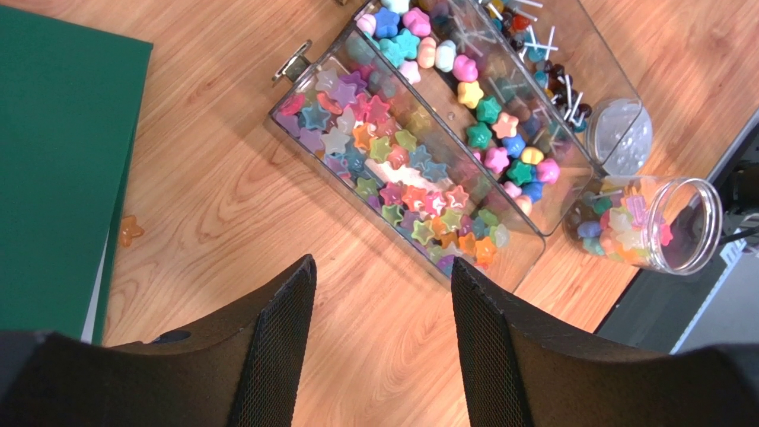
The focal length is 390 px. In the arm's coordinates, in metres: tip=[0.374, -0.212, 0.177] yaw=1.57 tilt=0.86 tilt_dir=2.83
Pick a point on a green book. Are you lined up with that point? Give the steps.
Green book: at (53, 169)
Spot straight below the gripper: (313, 226)
Gap right in the picture ≈ -0.152 m
Gap up in the picture ≈ 0.040 m
Picture right, in the arm's axes = (cos(yaw), sin(yaw)) = (cos(1.57), sin(1.57)) = (0.001, 1.000)
Picture up, in the arm's axes = (-sin(yaw), cos(yaw)) = (-1.000, 0.001)
Move = gap right × picture right + gap up × picture up = -0.152 × (0.001, 1.000) + 0.040 × (-1.000, 0.001) = (-0.040, -0.152) m
New position = tip + move = (0.374, -0.212) + (-0.040, -0.152) = (0.334, -0.364) m
Length of the move = √((-0.040)² + (-0.152)²) = 0.157 m
Lined up (within 0.02 m)? 0.157 ≥ 0.02, so no
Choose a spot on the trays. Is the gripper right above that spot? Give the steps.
Trays: at (426, 212)
Spot straight below the gripper: (313, 226)
Gap right in the picture ≈ 0.087 m
Gap up in the picture ≈ 0.011 m
Picture right, in the arm's axes = (cos(yaw), sin(yaw)) = (cos(1.57), sin(1.57)) = (0.001, 1.000)
Picture up, in the arm's axes = (-sin(yaw), cos(yaw)) = (-1.000, 0.001)
Move = gap right × picture right + gap up × picture up = 0.087 × (0.001, 1.000) + 0.011 × (-1.000, 0.001) = (-0.011, 0.087) m
New position = tip + move = (0.374, -0.212) + (-0.011, 0.087) = (0.363, -0.125) m
Length of the move = √((-0.011)² + 0.087²) = 0.088 m
Lined up (within 0.02 m)? 0.088 ≥ 0.02, so no
